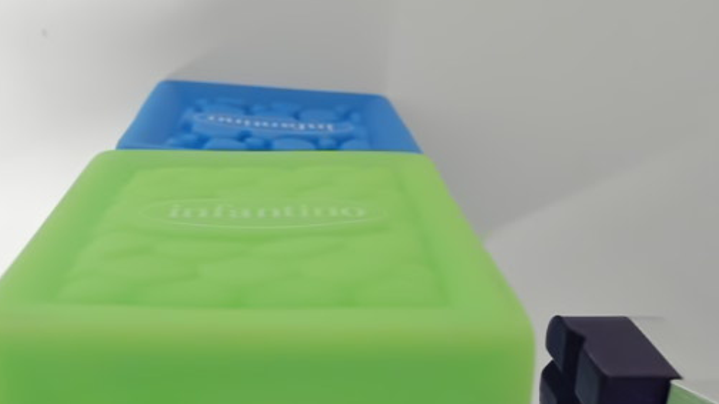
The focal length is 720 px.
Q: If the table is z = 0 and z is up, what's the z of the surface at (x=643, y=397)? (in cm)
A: 8.7
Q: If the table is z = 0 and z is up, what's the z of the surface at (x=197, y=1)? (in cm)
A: 0.0
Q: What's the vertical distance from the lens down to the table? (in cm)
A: 16.3
